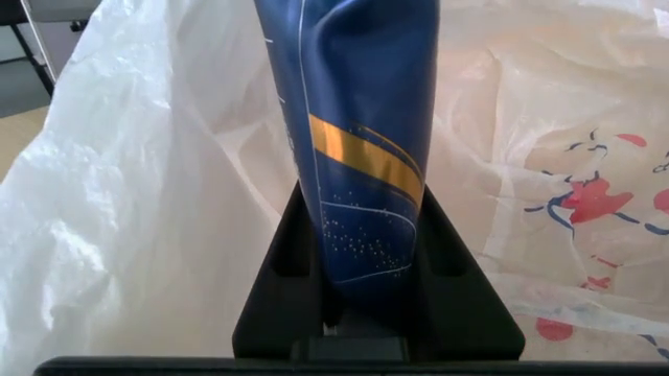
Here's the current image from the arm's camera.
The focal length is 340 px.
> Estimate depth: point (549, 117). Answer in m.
about 0.204 m
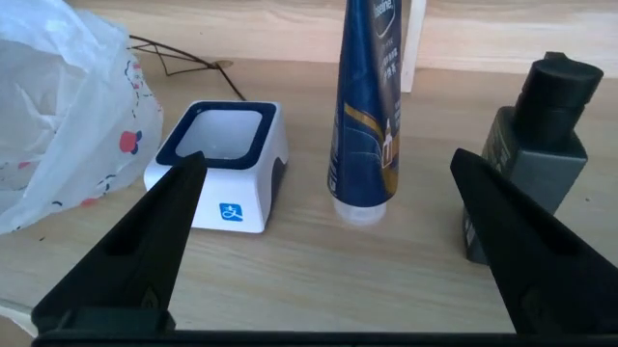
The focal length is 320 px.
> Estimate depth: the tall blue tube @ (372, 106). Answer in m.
about 0.186 m
